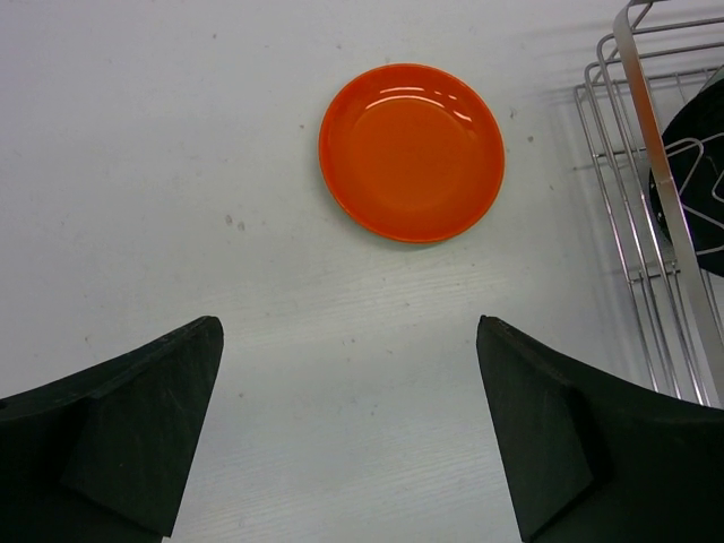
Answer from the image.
Question: Tell me how wide the orange plate near (411, 151) is.
Answer: It measures about 149 mm.

Question: I need the actual distance from the black plate near (699, 171) to the orange plate near (411, 151), not the on-screen one.
Answer: Estimated: 213 mm.

